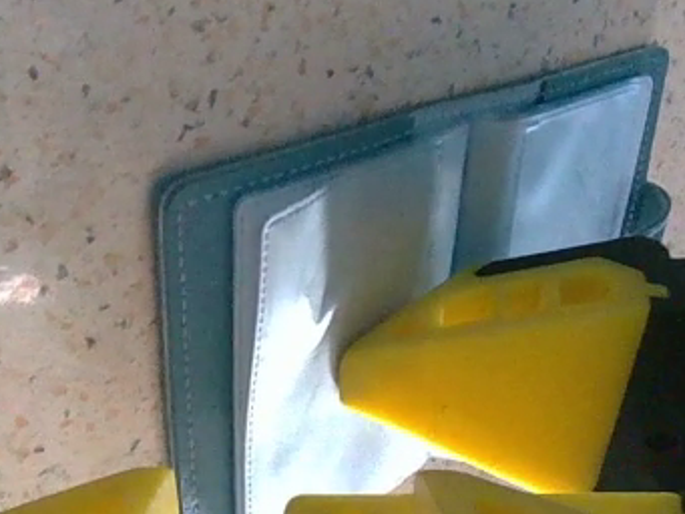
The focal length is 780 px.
Input: distance from camera to the spot at pixel x=422, y=314?
A: 7.0 cm
B: 16.8 cm
C: 26.0 cm
D: 10.8 cm
Output: B
Input: distance from camera to the spot at pixel x=563, y=496?
A: 11.3 cm
B: 23.1 cm
Output: A
Input: distance from camera to the spot at pixel x=53, y=133?
A: 11.2 cm
B: 31.2 cm
C: 18.7 cm
Output: A
Input: distance from camera to the spot at pixel x=388, y=107?
A: 15.8 cm
B: 9.5 cm
Output: A
Input: distance from camera to the spot at pixel x=137, y=215?
A: 6.8 cm
B: 12.8 cm
C: 24.0 cm
D: 3.6 cm
Output: B
Input: distance from camera to the spot at pixel x=117, y=3?
A: 6.2 cm
B: 11.0 cm
C: 19.6 cm
Output: B
Input: How far off is the spot at pixel x=469, y=390 from whoever took this picture?
A: 8.1 cm
B: 16.4 cm
Output: B
Input: If I drew a straight line from the spot at pixel x=53, y=133 to the spot at pixel x=388, y=107, how long would it be?
A: 1.7 cm
B: 3.5 cm
C: 7.1 cm
D: 0.8 cm
Output: C
